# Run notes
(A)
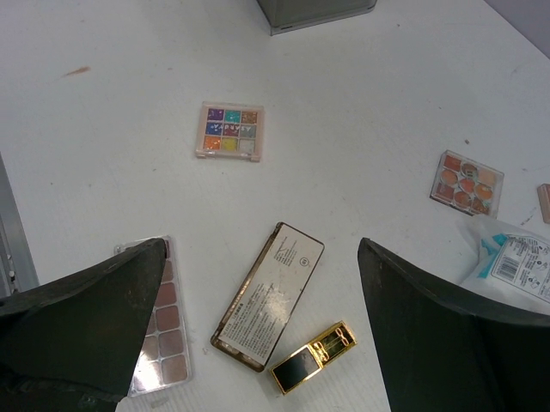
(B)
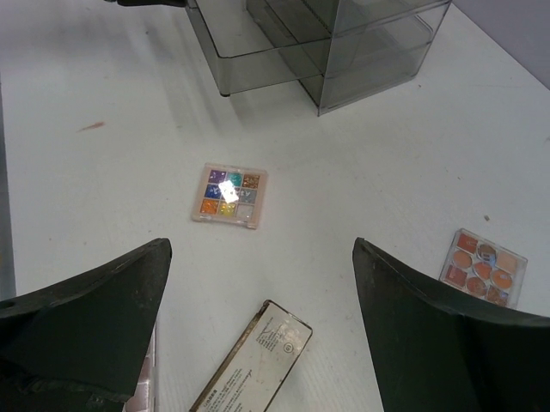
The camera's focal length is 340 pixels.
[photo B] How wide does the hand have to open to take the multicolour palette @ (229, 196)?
7.2 cm

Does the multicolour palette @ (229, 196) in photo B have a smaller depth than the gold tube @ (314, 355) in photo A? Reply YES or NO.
NO

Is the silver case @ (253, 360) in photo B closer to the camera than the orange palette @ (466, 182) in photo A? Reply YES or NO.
YES

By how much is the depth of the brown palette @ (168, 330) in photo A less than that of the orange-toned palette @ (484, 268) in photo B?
4.8 cm

